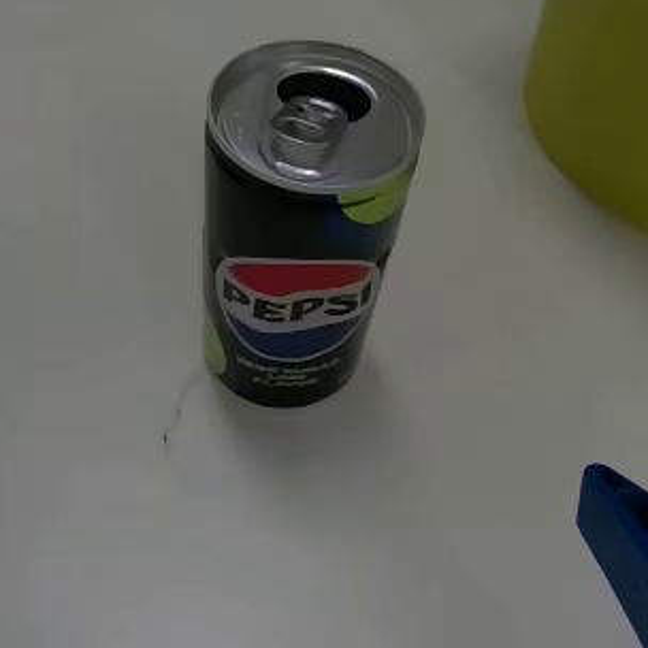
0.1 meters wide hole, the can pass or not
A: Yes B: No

A: Yes

